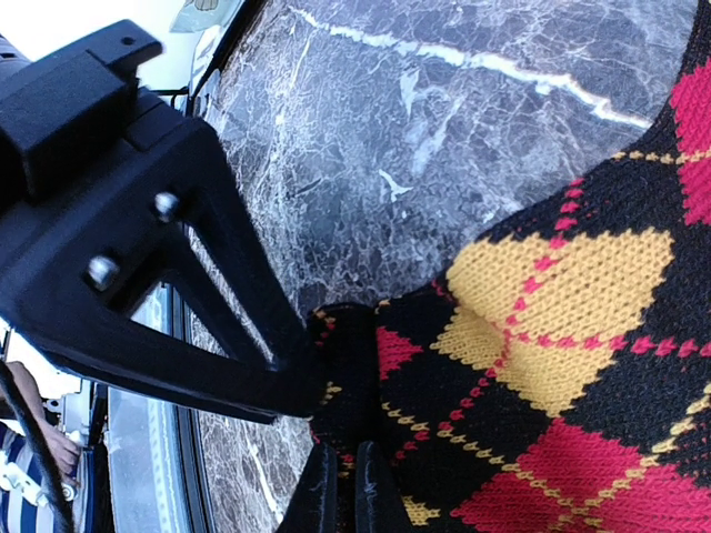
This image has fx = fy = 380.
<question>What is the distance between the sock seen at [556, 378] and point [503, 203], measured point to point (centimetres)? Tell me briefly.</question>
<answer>Measured point to point, the sock seen at [556, 378] and point [503, 203] are 4.6 centimetres apart.</answer>
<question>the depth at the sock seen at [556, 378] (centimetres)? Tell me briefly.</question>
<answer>From the viewpoint of this photo, the sock seen at [556, 378] is 5.2 centimetres away.</answer>
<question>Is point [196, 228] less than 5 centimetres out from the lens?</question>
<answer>no</answer>
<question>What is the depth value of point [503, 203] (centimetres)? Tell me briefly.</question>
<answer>The distance from the camera to point [503, 203] is 8.4 centimetres.</answer>
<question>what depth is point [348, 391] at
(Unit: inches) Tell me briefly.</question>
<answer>From the viewpoint of this photo, point [348, 391] is 3.6 inches away.</answer>
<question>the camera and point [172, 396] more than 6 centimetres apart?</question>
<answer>yes</answer>
